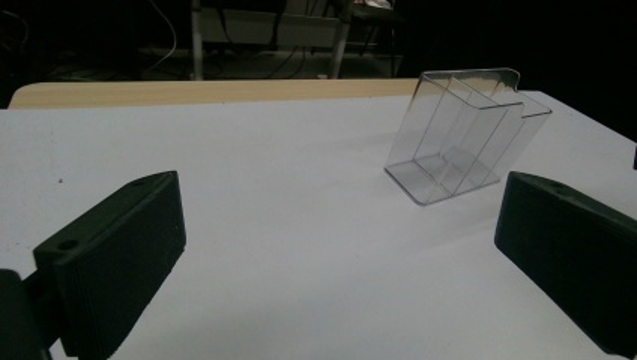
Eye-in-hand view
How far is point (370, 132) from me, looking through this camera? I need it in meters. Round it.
0.38 m.

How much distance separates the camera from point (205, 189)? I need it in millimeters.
262 mm.

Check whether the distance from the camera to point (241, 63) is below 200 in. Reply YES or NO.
YES.

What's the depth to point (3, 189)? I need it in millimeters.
224 mm.

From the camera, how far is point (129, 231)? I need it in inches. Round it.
3 in.

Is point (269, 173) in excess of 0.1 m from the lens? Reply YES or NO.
YES.

